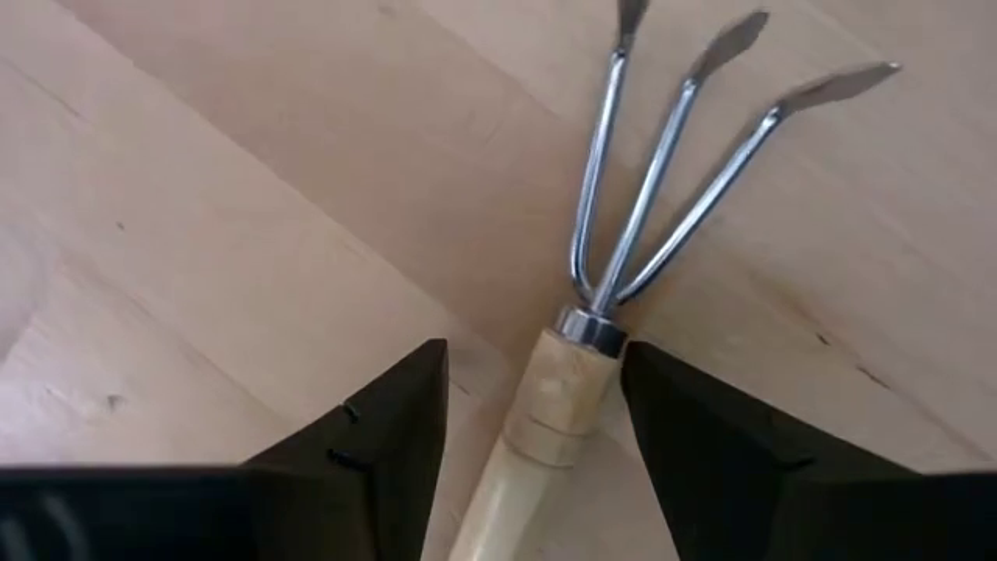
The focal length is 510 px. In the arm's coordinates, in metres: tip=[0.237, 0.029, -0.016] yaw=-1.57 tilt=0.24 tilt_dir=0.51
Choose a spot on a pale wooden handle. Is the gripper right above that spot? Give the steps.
Pale wooden handle: pixel (549, 421)
Spot straight below the gripper: (545, 364)
Error right in the picture: about 0.001 m
Error up in the picture: about -0.008 m
Picture right, in the arm's axes = (cos(yaw), sin(yaw)) = (cos(-1.57), sin(-1.57)) = (0.001, -1.000)
Picture up, in the arm's axes = (-sin(yaw), cos(yaw)) = (1.000, 0.001)
Move = error right * picture right + error up * picture up = 0.001 * (0.001, -1.000) + (-0.008) * (1.000, 0.001) = (-0.008, -0.001) m
Goal = tip + move = (0.237, 0.029) + (-0.008, -0.001) = (0.229, 0.028) m
Distance to move = sqrt((-0.008)^2 + (-0.001)^2) = 0.008 m
Lined up (within 0.02 m)? 0.008 < 0.02, so yes
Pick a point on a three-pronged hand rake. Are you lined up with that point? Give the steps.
Three-pronged hand rake: pixel (655, 173)
Spot straight below the gripper: (545, 364)
Error right in the picture: about 0.020 m
Error up in the picture: about 0.040 m
Picture right, in the arm's axes = (cos(yaw), sin(yaw)) = (cos(-1.57), sin(-1.57)) = (0.001, -1.000)
Picture up, in the arm's axes = (-sin(yaw), cos(yaw)) = (1.000, 0.001)
Move = error right * picture right + error up * picture up = 0.020 * (0.001, -1.000) + 0.040 * (1.000, 0.001) = (0.040, -0.020) m
Goal = tip + move = (0.237, 0.029) + (0.040, -0.020) = (0.277, 0.009) m
Distance to move = sqrt(0.040^2 + (-0.020)^2) = 0.045 m
Lined up (within 0.02 m)? 0.045 >= 0.02, so no
